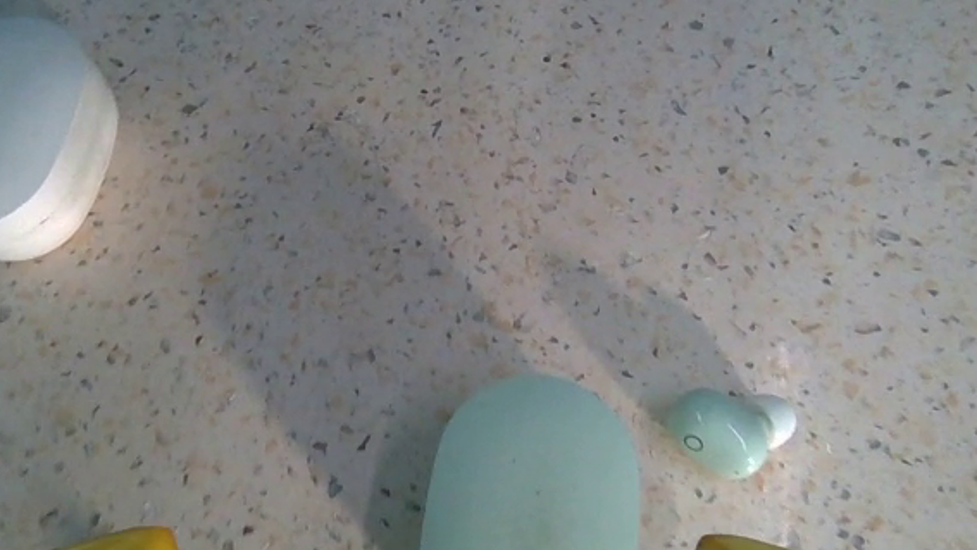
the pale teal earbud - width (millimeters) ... 19
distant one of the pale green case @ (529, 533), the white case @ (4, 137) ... white case
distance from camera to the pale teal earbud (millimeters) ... 140
